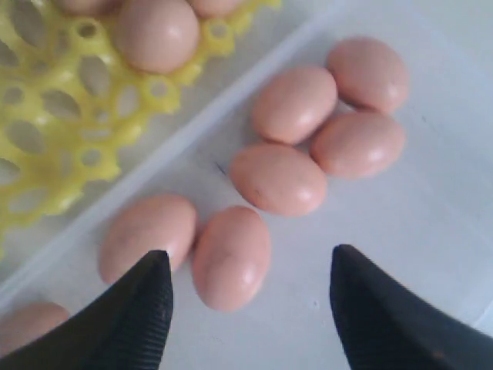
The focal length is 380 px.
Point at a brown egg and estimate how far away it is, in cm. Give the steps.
Location: (232, 258)
Edge pixels: (215, 309), (248, 209)
Size in the image = sqrt((248 - 215)^2 + (309 - 209)^2) = 105 px
Actual size ≈ 5.6 cm
Depth = focal length * actual size / size in the image = 380 * 5.6 / 105 = 20.3 cm
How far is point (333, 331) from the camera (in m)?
0.244
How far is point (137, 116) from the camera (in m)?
0.206
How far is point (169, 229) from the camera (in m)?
0.198
